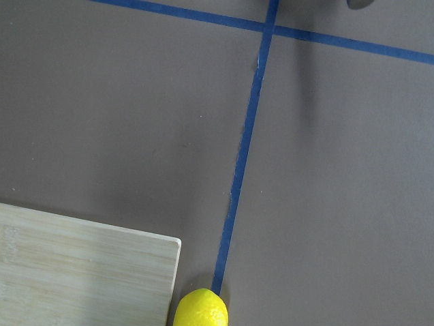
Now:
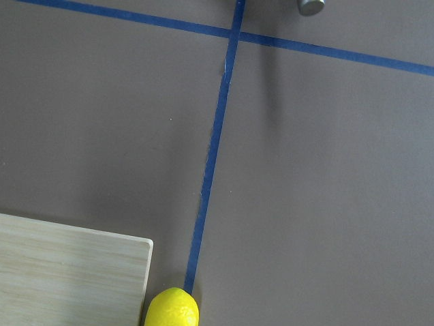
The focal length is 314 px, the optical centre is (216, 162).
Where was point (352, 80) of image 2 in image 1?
[392, 78]
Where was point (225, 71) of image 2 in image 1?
[258, 66]
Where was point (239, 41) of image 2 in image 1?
[273, 35]
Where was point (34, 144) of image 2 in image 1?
[62, 139]
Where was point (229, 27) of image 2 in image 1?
[263, 20]
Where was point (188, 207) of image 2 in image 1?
[217, 207]
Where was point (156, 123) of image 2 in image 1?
[186, 119]
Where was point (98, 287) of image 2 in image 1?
[126, 285]
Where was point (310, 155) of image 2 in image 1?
[345, 155]
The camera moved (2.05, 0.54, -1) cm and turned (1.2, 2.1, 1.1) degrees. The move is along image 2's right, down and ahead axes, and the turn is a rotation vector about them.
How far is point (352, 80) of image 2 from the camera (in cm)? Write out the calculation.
Same point in image 1: (392, 78)
Lens distortion: small
With the camera's turn undone = (392, 78) rotated by (-1.2, -2.1, -1.1) degrees = (375, 83)
Parallax in x = 375 − 352 = 23 px
Pixels from centre = 375 − 216 = 159 px
Depth = (focal length × move right − pixels from centre × move ahead) / parallax = (314 × 2.05 − 159 × (-1)) / 23 = (643.7 − (-159)) / 23 = 802.7 / 23 = 34.9 cm
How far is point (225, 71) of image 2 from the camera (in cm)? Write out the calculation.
Same point in image 1: (258, 66)
Lens distortion: small
With the camera's turn undone = (258, 66) rotated by (-1.2, -2.1, -1.1) degrees = (244, 73)
Parallax in x = 244 − 225 = 19 px
Pixels from centre = 244 − 216 = 28 px
Depth = (focal length × move right − pixels from centre × move ahead) / parallax = (314 × 2.05 − 28 × (-1)) / 19 = (643.7 − (-28)) / 19 = 671.7 / 19 = 35.4 cm
